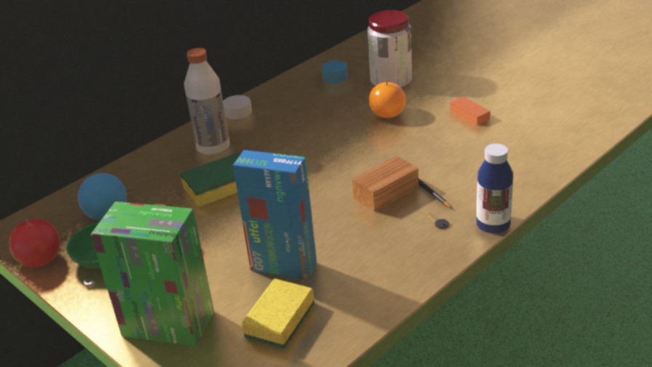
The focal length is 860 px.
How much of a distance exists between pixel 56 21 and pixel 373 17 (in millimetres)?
620

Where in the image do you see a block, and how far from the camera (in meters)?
(385,183), 1.271 meters

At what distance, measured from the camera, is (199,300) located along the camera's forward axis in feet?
3.512

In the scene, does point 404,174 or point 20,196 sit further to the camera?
point 20,196

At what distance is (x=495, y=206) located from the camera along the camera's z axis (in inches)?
46.60

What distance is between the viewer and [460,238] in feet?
3.962

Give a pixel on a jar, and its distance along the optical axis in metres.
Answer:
(390, 48), 1.522 metres

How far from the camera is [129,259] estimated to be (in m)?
1.013

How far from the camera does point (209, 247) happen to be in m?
1.235

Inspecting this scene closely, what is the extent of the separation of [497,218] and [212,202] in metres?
0.433

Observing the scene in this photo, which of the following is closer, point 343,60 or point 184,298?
point 184,298

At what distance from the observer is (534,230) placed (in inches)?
88.69

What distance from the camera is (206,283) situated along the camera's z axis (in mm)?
1090

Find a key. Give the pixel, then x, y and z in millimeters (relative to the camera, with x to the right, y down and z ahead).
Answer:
(439,221), at (163, 55, 1237)

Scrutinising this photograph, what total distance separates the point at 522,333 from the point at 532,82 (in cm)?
66.0

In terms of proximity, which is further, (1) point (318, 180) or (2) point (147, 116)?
(2) point (147, 116)

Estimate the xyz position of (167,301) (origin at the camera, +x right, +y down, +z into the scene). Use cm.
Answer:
(-19.1, 14.3, 103.9)

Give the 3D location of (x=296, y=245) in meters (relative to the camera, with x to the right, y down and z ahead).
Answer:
(-0.039, 0.082, 1.132)

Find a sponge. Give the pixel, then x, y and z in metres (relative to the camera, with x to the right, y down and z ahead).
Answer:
(211,180), at (-0.176, -0.004, 1.324)

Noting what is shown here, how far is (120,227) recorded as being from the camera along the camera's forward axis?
100.9 centimetres

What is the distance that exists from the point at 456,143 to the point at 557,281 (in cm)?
81.8
